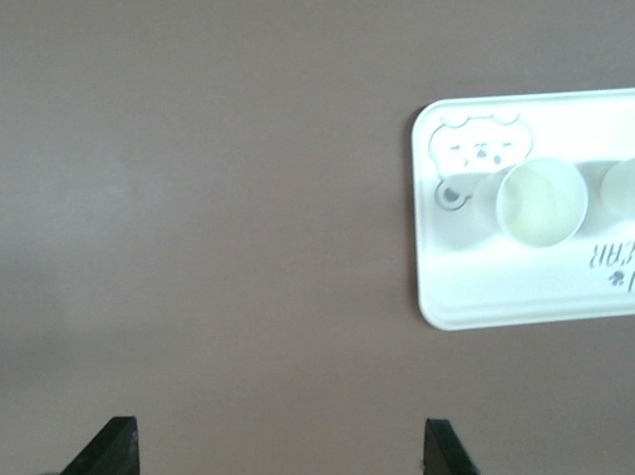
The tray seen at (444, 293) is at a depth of 48.3 cm.
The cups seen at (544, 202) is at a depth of 47.2 cm.
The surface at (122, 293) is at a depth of 47.0 cm.
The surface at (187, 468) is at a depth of 48.6 cm.
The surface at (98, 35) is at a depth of 45.1 cm.
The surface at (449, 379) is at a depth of 49.3 cm.
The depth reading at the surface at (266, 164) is 46.8 cm.
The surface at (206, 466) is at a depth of 48.7 cm.
